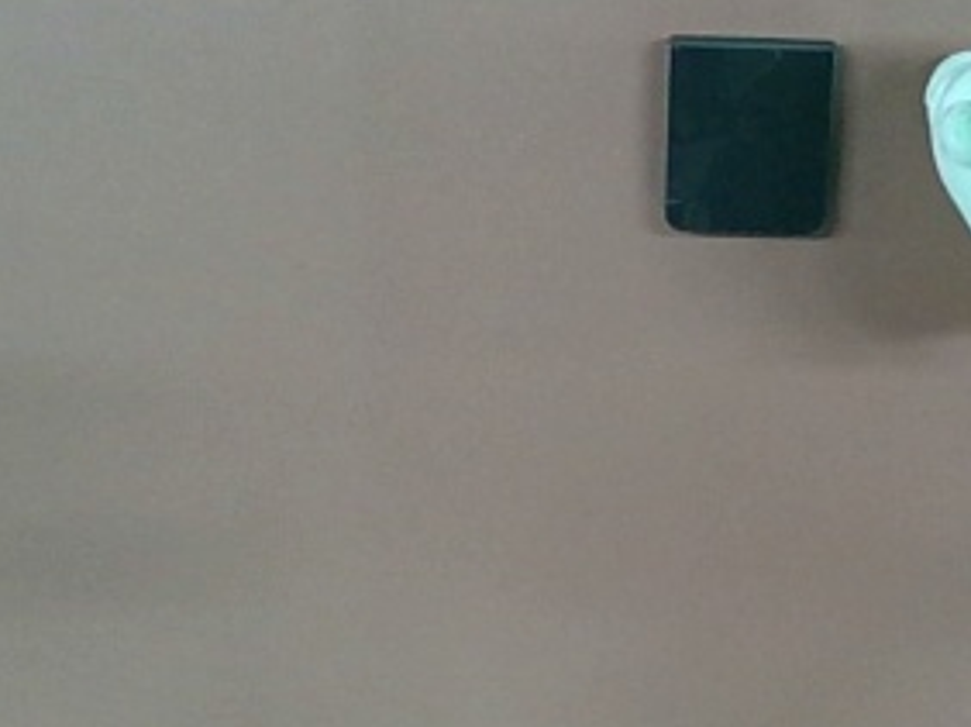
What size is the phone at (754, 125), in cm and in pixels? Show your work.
Physical size ≈ 8.5 cm
Opposite edges: (754, 39), (754, 236)
Size in pixels = 236 - 39 = 197 px
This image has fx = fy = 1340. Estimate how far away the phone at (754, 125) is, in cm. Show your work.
Depth = focal length × physical size / size in pixels = 1340 × 8.5 / 197 = 57.8 cm
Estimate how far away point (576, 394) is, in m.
0.622
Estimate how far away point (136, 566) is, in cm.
65.3
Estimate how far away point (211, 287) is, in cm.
61.6
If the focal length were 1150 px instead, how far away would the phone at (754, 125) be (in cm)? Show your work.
Depth = focal length × physical size / size in pixels = 1150 × 8.5 / 197 = 49.6 cm
